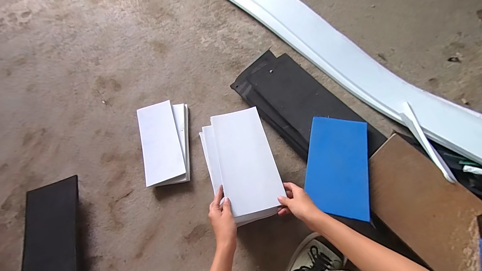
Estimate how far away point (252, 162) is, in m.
0.550
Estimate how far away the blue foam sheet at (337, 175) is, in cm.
58.0
